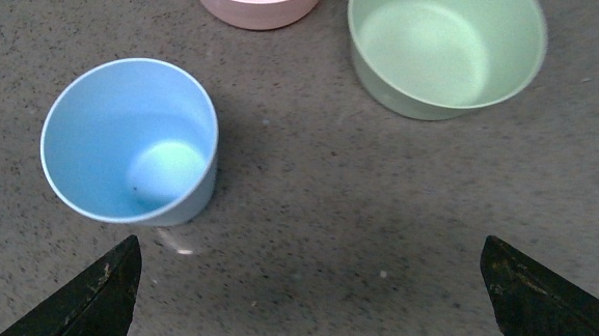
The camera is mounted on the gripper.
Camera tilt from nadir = 19 deg
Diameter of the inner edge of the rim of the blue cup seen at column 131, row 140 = 0.07 metres
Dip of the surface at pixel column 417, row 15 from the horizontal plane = 19 deg
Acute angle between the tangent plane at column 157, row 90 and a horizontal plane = 85 deg
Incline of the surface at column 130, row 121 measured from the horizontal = 85 deg
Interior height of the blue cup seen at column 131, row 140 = 0.08 metres
